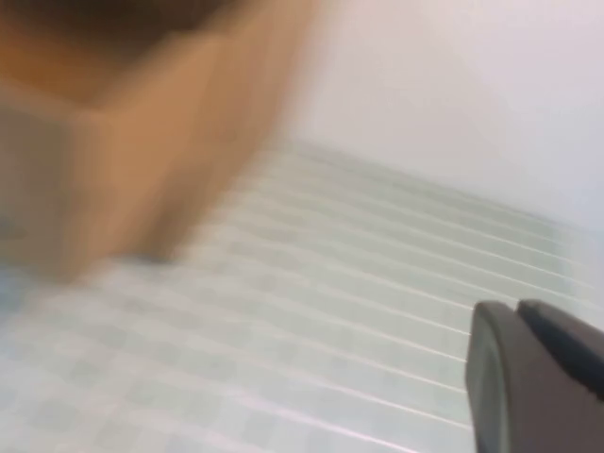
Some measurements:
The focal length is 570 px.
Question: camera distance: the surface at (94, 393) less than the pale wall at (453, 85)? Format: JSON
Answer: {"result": true}

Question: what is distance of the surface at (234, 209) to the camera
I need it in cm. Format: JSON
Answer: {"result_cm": 66.0}

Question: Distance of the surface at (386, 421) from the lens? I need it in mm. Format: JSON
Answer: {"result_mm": 468}

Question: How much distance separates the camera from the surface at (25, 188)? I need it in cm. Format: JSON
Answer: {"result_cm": 29.3}

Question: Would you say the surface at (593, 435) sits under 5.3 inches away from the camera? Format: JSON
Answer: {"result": true}

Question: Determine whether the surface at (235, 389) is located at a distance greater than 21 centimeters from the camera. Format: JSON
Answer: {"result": true}

